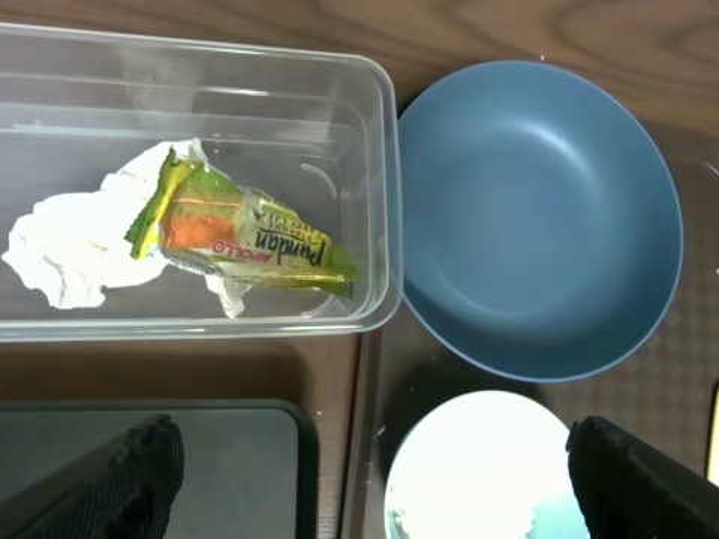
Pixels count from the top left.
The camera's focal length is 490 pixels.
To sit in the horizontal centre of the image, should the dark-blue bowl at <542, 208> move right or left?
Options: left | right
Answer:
left
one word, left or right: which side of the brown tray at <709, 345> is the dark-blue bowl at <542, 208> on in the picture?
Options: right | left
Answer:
left
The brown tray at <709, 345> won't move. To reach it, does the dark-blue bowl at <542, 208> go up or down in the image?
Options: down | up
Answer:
down
